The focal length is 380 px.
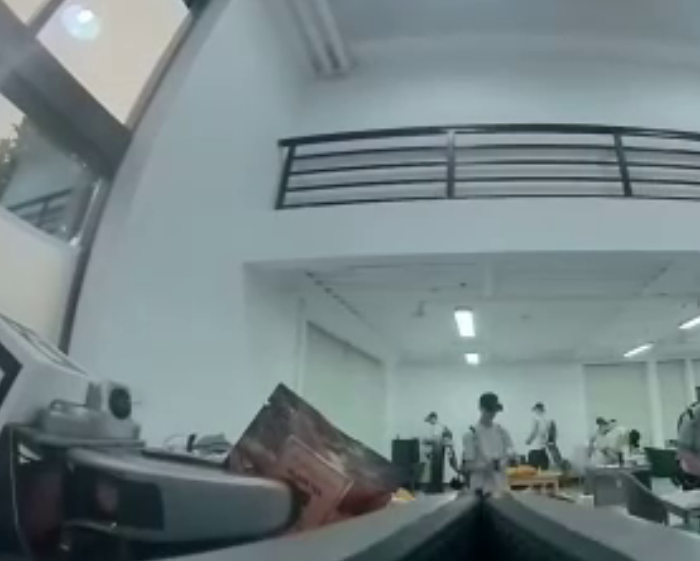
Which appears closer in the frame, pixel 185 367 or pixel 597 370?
pixel 185 367

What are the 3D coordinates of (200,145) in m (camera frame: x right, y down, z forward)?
(-1.167, -1.011, 2.954)

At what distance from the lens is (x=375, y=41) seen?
4.147 metres

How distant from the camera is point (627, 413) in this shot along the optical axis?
18.748 ft

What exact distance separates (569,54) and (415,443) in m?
6.834

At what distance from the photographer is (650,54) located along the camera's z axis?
314.6 cm

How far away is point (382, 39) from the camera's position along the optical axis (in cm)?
412.4

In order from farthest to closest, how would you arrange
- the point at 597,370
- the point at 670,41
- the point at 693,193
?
the point at 597,370 > the point at 670,41 > the point at 693,193

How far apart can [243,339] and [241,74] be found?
7.529 ft

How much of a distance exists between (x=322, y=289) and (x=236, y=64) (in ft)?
8.183

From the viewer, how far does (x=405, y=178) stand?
3.441m

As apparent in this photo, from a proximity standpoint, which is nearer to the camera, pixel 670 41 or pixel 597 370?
pixel 670 41

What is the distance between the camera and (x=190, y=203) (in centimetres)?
288.2

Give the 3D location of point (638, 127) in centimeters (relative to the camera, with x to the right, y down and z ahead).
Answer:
(264.1, -155.8, 282.8)

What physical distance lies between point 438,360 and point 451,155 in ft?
16.005

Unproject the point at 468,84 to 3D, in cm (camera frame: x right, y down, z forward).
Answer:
(116.5, -214.6, 376.1)

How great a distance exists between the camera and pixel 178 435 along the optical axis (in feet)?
8.562

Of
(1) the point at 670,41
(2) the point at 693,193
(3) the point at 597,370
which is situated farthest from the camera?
(3) the point at 597,370

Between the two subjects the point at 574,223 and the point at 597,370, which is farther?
the point at 597,370

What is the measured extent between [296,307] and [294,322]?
0.563ft

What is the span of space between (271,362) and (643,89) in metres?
4.898

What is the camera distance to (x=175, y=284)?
2.746 meters

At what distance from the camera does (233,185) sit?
10.952 ft
